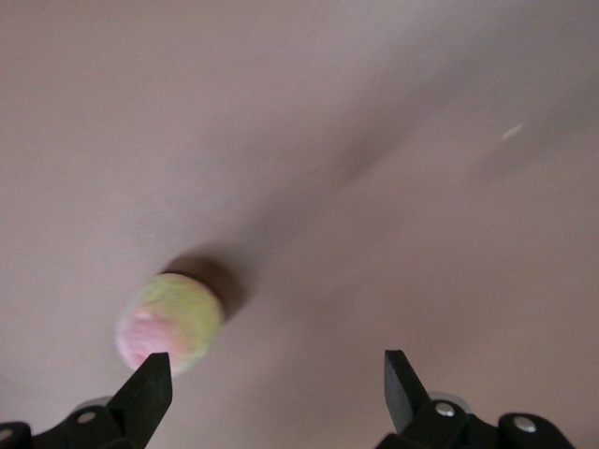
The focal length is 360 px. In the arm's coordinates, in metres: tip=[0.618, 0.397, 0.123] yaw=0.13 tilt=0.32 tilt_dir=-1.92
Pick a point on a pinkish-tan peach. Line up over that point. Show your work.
Pinkish-tan peach: pixel (168, 325)
Going straight down, the gripper lands at: (309, 243)
Gap right in the image ≈ -0.092 m
Gap up in the image ≈ -0.040 m
Image right, in the arm's axes = (cos(yaw), sin(yaw)) = (cos(0.13), sin(0.13)) = (0.992, 0.130)
Image up, in the arm's axes = (-sin(yaw), cos(yaw)) = (-0.130, 0.992)
Move = gap right × image right + gap up × image up = -0.092 × (0.992, 0.130) + (-0.040) × (-0.130, 0.992) = (-0.086, -0.052) m
Goal = tip + move = (0.618, 0.397) + (-0.086, -0.052) = (0.532, 0.345) m
Length of the move = √((-0.086)² + (-0.052)²) = 0.100 m
Lined up before moving (within 0.02 m)? 0.100 ≥ 0.02, so no
